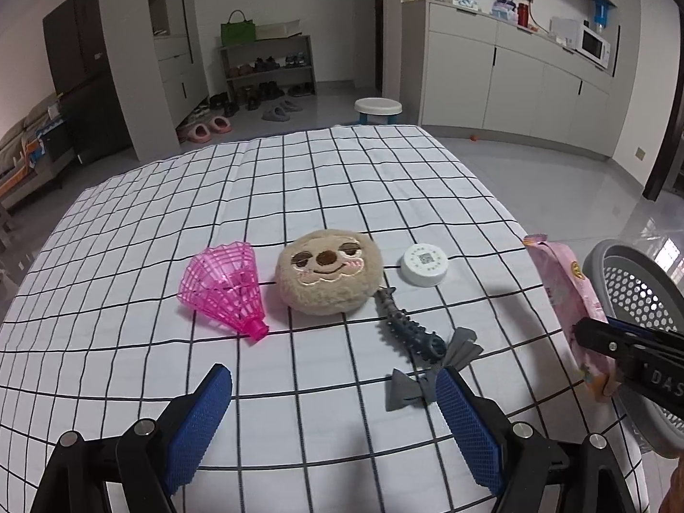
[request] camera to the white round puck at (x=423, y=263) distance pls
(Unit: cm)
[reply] The distance between the lens and the white round puck at (x=423, y=263) is 22.7 cm.
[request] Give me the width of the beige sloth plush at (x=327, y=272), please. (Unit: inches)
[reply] The beige sloth plush at (x=327, y=272) has a width of 2.8 in.
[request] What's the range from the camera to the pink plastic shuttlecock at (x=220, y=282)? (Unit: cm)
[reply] The camera is separated from the pink plastic shuttlecock at (x=220, y=282) by 19.3 cm.
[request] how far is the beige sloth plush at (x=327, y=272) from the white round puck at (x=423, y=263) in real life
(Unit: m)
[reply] The actual distance between the white round puck at (x=423, y=263) and the beige sloth plush at (x=327, y=272) is close to 0.086 m.
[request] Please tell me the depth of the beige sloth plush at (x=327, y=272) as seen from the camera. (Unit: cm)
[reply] Measured from the camera, the beige sloth plush at (x=327, y=272) is 18.7 cm away.
